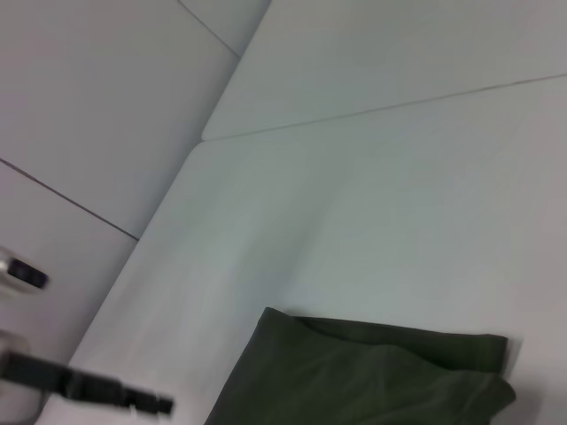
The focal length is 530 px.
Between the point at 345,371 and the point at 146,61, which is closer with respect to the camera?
the point at 345,371

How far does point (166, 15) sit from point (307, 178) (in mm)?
469

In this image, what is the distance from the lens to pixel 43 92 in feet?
2.615

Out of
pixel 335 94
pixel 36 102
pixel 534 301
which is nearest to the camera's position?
pixel 534 301

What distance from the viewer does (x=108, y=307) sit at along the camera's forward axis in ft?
2.719

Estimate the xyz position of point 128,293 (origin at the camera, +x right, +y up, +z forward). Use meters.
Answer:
(-0.238, -0.118, 0.802)

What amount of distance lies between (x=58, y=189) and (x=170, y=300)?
0.272 metres

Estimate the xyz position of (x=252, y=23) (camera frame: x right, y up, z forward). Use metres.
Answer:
(-0.068, 0.356, 1.005)

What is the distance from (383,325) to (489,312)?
8.6 centimetres

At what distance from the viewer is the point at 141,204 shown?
2.941 ft

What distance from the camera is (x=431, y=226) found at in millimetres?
444

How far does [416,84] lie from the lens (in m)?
0.560

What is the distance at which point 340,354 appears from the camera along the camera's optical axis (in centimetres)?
43.9

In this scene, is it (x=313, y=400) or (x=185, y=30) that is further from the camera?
(x=185, y=30)

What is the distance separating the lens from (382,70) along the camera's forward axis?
2.037 feet

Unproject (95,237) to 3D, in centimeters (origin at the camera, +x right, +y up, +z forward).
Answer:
(-30.6, -3.7, 85.5)

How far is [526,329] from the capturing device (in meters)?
0.342

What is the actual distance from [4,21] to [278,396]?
652 millimetres

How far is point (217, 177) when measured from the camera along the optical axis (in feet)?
2.600

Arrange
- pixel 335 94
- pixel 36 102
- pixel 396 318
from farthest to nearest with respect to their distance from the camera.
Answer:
pixel 36 102
pixel 335 94
pixel 396 318

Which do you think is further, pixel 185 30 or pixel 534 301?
pixel 185 30

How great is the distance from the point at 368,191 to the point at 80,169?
51.0cm

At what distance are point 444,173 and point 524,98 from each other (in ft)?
0.284
